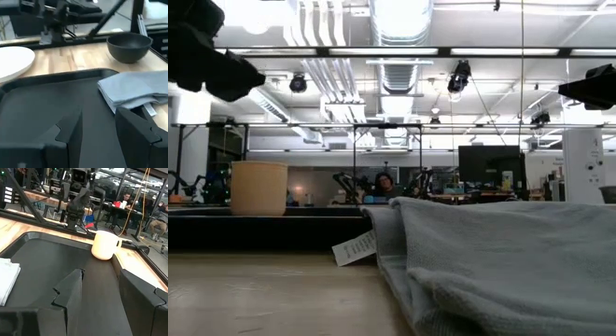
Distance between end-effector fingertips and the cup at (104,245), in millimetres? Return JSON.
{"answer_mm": 449}
